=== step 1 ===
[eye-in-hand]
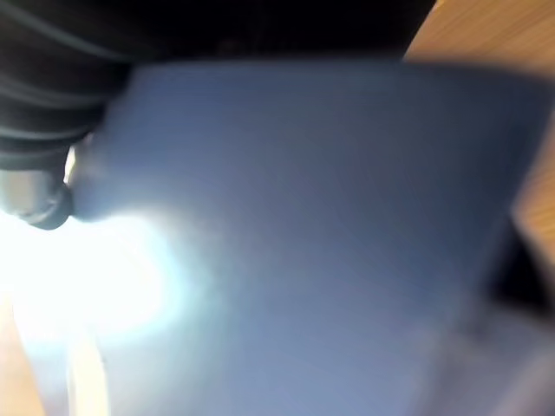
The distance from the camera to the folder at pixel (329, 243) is 2.6 inches.
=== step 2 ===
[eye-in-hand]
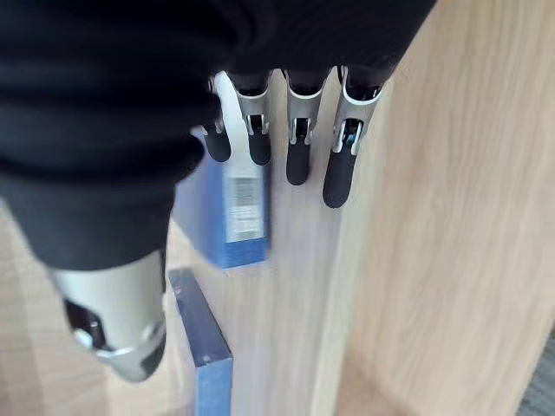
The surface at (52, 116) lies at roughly 1.5 inches from the camera.
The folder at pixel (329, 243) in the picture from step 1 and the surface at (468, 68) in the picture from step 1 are 1.7 inches apart.
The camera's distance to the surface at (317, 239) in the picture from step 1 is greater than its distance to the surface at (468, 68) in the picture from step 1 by 0.9 inches.
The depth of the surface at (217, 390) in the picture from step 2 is 10.6 inches.
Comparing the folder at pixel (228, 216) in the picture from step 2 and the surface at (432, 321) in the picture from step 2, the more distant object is the surface at (432, 321) in the picture from step 2.
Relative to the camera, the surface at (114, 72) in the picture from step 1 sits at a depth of 3.8 inches.
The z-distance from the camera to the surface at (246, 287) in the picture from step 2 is 9.0 inches.
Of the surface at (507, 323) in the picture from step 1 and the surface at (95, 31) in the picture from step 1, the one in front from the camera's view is the surface at (507, 323) in the picture from step 1.
